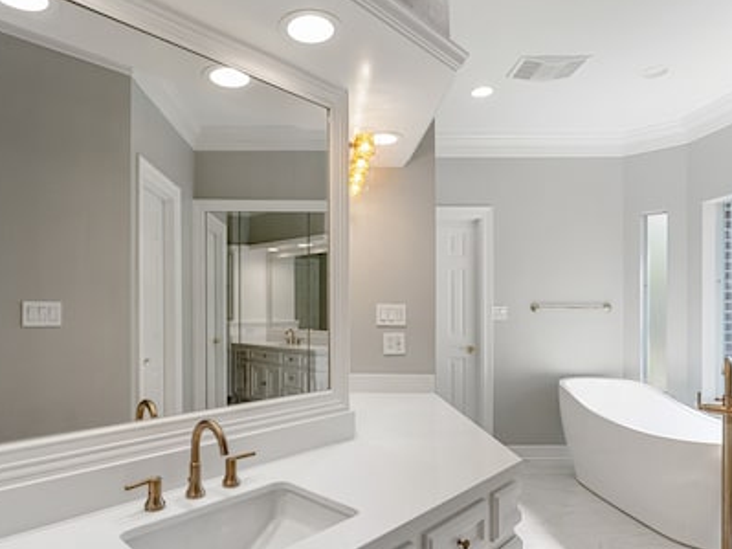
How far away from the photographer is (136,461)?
3.51 ft

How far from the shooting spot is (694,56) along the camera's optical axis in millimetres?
2966

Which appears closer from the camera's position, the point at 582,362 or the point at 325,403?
the point at 325,403

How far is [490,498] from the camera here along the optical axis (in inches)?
50.9

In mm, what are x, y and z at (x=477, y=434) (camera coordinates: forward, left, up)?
(1693, -376, -548)

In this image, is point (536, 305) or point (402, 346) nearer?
point (402, 346)

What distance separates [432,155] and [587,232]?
83.7 inches

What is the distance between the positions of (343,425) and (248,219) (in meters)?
0.73

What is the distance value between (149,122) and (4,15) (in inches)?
13.5

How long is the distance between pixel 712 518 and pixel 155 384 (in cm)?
278

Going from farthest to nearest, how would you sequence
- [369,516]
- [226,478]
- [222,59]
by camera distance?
[222,59] > [226,478] > [369,516]

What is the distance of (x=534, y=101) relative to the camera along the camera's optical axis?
3.56 meters

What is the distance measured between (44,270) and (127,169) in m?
0.30

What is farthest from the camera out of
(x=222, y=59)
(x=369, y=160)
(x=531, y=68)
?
(x=531, y=68)

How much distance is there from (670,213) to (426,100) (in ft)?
9.70

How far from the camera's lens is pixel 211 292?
1.37 m

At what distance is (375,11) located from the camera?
132 centimetres

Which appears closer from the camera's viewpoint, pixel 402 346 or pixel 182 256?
pixel 182 256

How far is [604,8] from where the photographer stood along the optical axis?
2445 millimetres

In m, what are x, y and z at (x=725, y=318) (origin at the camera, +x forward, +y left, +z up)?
(3.66, -2.52, -0.33)

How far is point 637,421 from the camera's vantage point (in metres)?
3.61

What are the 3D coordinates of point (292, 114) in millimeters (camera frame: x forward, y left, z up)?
(1603, 237, 496)

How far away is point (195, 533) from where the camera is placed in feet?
3.34
